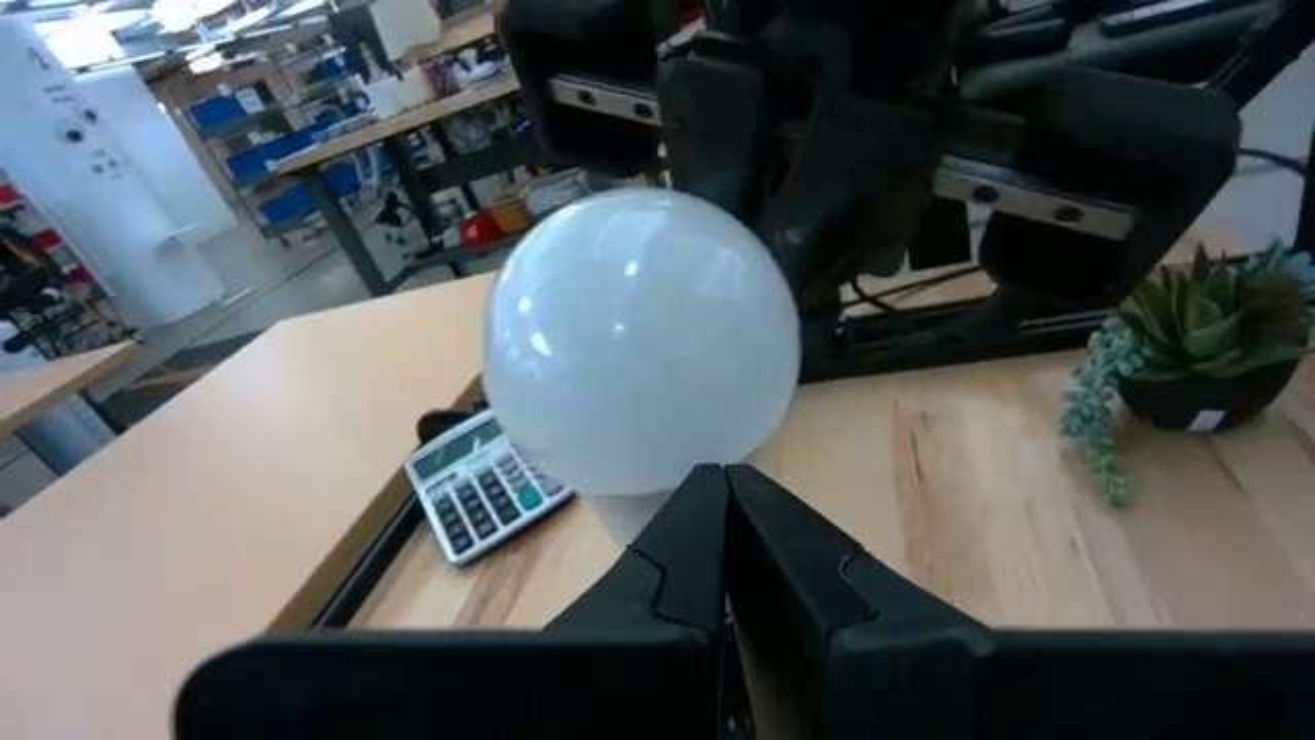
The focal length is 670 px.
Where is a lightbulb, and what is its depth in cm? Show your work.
Pixel: (642, 317)
Edge pixels: (483, 342), (798, 342)
Apparent size = 798 − 483 = 315 px
True size ≈ 6.0 cm
Depth = focal length × true size ÷ apparent size = 670 × 6.0 ÷ 315 = 12.8 cm
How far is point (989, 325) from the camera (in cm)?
55.1
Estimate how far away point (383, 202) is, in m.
3.323
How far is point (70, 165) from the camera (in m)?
4.412
